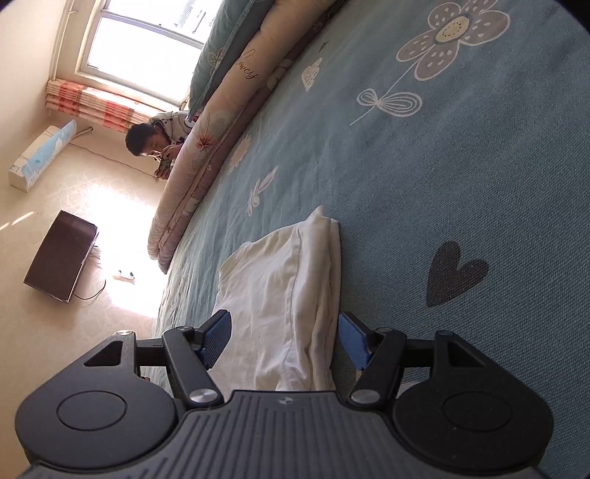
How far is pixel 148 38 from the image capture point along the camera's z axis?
5.619ft

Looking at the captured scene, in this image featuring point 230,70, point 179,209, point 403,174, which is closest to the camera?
point 403,174

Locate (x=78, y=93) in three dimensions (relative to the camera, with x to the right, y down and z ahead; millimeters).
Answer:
(-2091, -1624, 1810)

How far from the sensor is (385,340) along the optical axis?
0.088 m

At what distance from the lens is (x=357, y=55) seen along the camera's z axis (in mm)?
329

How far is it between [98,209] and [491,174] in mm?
2660

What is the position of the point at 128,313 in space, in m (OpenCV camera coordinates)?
(-1.207, 0.456, 1.842)

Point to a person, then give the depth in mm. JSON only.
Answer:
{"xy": [155, 140], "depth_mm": 1310}

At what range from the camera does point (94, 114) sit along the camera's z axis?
6.707 feet

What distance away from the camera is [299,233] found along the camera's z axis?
24.7 centimetres

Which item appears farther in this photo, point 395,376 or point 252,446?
point 395,376

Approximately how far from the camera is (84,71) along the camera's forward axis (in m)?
1.783

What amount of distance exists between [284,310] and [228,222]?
1.432ft

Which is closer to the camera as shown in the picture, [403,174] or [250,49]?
[403,174]

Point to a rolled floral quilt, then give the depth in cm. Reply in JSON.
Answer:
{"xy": [207, 155], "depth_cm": 97.8}

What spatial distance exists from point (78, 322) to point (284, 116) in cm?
199.8

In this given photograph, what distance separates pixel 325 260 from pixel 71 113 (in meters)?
3.262

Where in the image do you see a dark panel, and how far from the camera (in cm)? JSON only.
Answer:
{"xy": [61, 255], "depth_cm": 158.6}

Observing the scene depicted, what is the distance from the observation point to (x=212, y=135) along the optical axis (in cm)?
89.9

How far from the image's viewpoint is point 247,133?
83.0cm
